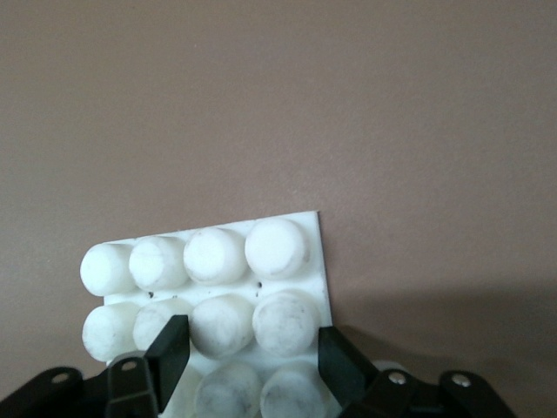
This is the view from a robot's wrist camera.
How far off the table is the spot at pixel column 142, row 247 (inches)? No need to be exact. approximately 1 inch
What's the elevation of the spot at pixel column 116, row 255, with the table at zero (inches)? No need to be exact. approximately 1 inch
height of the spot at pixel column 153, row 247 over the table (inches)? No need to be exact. approximately 1 inch
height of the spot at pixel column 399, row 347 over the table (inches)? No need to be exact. approximately 0 inches
